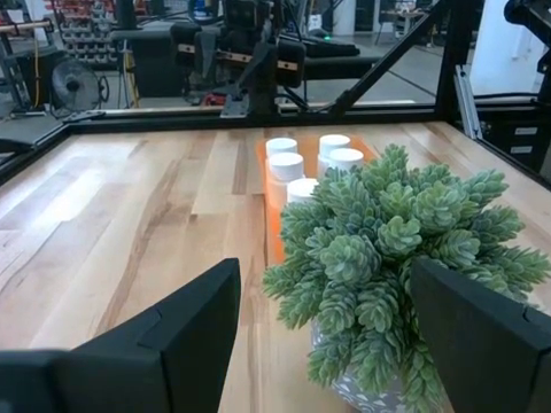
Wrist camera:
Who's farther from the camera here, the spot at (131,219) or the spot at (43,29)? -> the spot at (43,29)
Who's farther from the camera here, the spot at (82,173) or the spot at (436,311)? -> the spot at (82,173)
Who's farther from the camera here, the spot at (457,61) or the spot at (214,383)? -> the spot at (457,61)
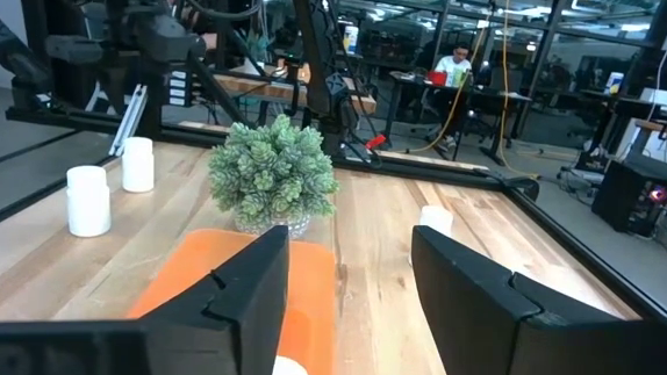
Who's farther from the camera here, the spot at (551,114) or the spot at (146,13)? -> the spot at (551,114)
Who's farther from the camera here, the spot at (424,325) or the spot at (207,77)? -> the spot at (207,77)
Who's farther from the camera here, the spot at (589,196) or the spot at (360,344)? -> the spot at (589,196)
